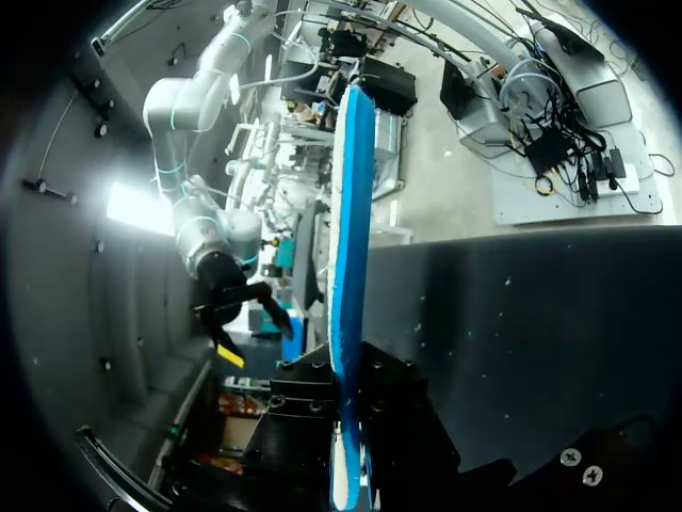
Question: Tell me how far into the scene the insole at pixel (346, 236) sits, measured from the camera.
Answer: 0.066 m

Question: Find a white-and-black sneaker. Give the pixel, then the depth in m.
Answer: not found

